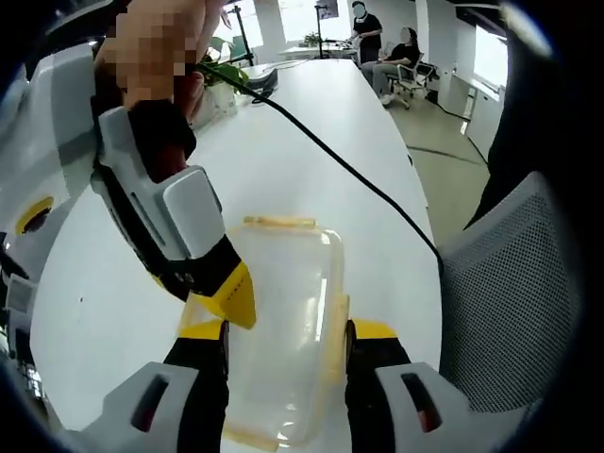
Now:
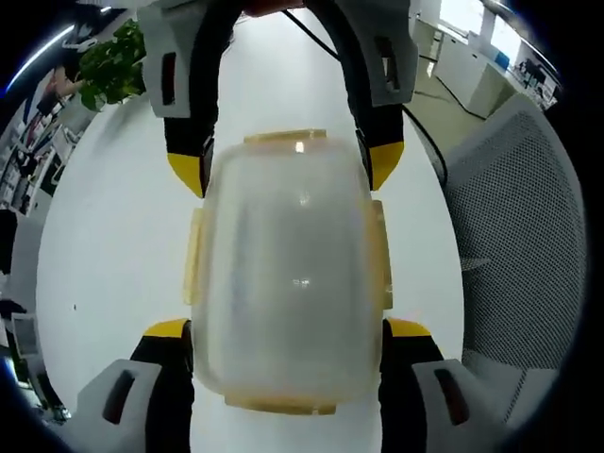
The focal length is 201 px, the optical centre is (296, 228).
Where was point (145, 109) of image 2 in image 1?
hidden
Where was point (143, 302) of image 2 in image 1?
[151, 320]
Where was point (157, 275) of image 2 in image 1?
[168, 302]
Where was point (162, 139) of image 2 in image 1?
hidden
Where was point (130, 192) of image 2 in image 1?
hidden
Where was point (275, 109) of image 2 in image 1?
[299, 177]
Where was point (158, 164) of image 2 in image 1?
hidden
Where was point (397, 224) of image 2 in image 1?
[385, 307]
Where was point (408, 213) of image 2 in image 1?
[397, 298]
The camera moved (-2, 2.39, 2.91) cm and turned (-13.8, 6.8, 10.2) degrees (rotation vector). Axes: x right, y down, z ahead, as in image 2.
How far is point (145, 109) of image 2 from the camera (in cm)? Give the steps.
Same point in image 1: hidden, so can't triangulate
Depth by eye ~ 33.4 cm
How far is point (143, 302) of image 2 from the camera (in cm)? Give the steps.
Same point in image 1: (151, 320)
Lens distortion: too large to triangulate
Depth by eye ~ 17.2 cm
